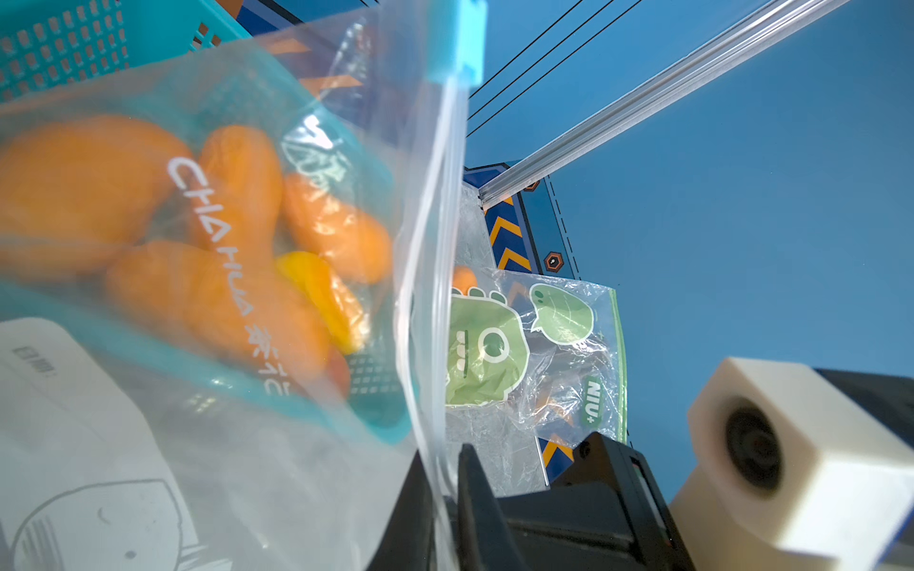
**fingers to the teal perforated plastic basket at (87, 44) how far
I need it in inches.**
14.2 inches.

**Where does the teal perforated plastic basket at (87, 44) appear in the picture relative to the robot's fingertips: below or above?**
Above.

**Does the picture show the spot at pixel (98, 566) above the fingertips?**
No.

